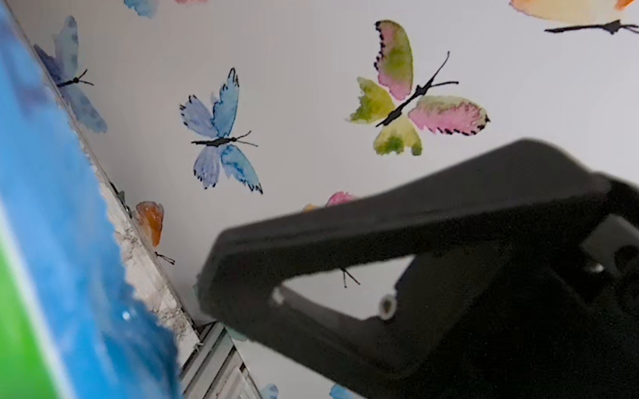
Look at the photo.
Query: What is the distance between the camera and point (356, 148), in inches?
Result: The camera is 25.5in from point (356, 148).
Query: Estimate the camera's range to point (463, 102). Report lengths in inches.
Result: 24.1in or so.
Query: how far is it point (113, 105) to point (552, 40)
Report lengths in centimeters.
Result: They're about 48.6cm apart.
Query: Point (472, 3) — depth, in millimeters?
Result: Around 583mm.
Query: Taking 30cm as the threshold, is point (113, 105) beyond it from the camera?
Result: yep
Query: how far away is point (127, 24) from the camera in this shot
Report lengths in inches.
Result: 25.6in from the camera.
